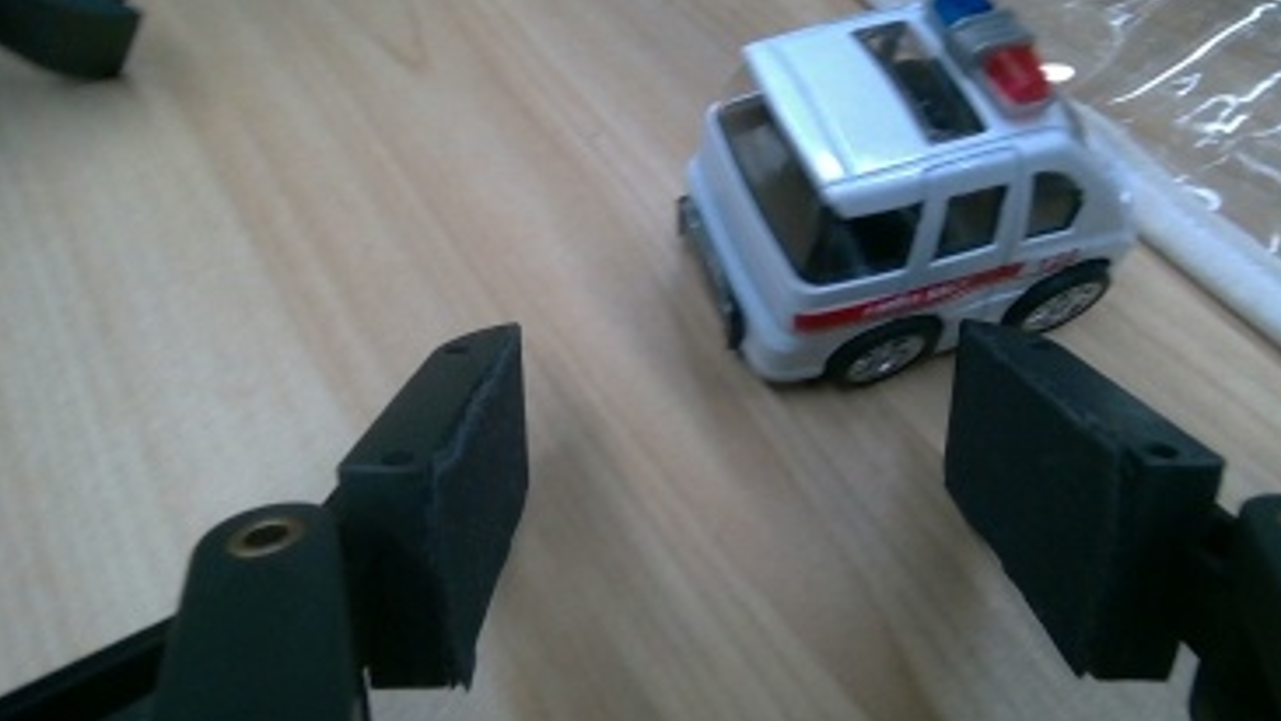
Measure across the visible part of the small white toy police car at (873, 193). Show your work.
Actual size ≈ 5.4 cm
Edge pixels: (697, 248), (1082, 130)
Apparent size = sqrt((1082 - 697)^2 + (248 - 130)^2) = 403 px
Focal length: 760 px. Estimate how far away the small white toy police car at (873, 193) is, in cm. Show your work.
Depth = focal length * actual size / apparent size = 760 * 5.4 / 403 = 10.2 cm
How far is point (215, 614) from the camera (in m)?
0.052
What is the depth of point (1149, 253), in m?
0.125
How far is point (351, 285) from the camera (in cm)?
12.3
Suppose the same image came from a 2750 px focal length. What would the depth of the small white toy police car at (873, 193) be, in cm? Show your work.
Depth = focal length * actual size / apparent size = 2750 * 5.4 / 403 = 36.8 cm
